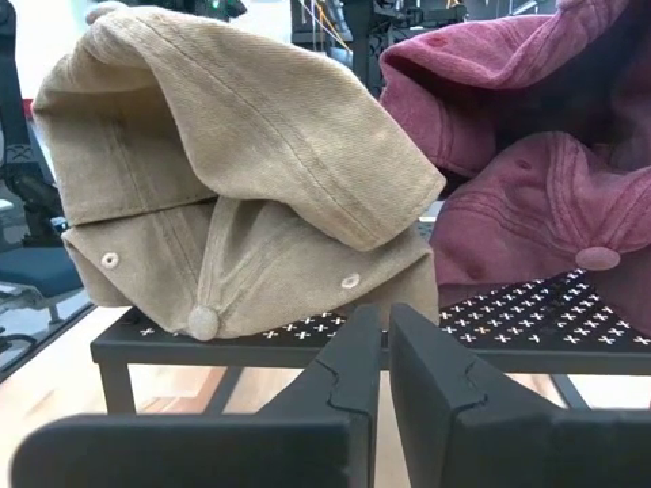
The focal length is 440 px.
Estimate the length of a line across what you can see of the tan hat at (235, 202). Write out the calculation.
Real span ≈ 14.4 cm
Edge pixels: (229, 338), (244, 32)
Apparent span = √((244 - 229)² + (338 - 32)²) = 306 px
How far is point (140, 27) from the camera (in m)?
0.163
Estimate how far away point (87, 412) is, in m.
0.370
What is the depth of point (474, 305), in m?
0.267
